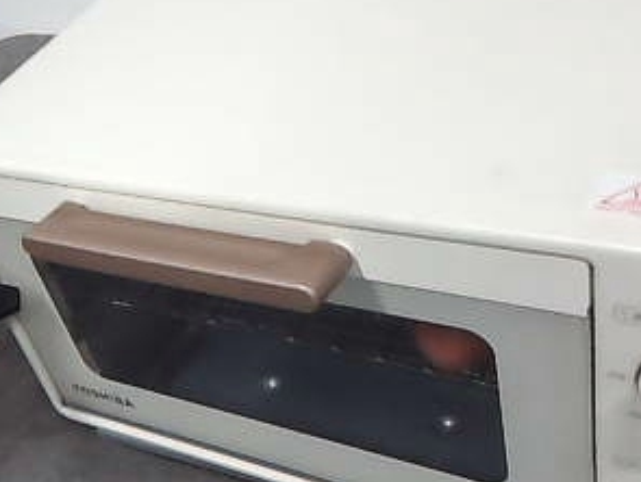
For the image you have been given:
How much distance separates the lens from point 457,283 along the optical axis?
1.073ft

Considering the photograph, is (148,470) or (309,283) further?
(148,470)

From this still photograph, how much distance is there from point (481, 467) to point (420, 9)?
192 millimetres

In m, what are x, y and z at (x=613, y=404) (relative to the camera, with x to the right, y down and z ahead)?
(0.096, 0.054, 0.330)

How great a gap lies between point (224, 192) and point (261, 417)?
0.452ft

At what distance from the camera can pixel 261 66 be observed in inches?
16.61

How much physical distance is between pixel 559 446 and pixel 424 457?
7.0 cm

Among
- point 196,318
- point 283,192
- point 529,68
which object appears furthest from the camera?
point 196,318

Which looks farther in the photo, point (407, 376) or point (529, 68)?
point (407, 376)

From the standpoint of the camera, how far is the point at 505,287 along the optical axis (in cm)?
31.8

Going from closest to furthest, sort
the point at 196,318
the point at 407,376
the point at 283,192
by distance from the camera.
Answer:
the point at 283,192, the point at 407,376, the point at 196,318

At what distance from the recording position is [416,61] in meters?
0.40

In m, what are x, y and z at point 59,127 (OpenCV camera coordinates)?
(-0.111, -0.049, 0.418)

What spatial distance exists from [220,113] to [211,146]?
2.2cm

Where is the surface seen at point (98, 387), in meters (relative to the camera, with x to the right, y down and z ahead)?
(-0.116, 0.077, 0.502)

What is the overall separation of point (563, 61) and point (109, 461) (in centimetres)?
32.0

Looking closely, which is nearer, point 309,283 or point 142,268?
point 309,283

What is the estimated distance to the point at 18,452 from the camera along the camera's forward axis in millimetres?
551

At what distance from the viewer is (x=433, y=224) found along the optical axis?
0.32 metres

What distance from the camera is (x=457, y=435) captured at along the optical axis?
1.566ft

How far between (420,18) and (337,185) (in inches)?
4.54

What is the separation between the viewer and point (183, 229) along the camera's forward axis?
36.3 cm

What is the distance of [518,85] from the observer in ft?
1.21
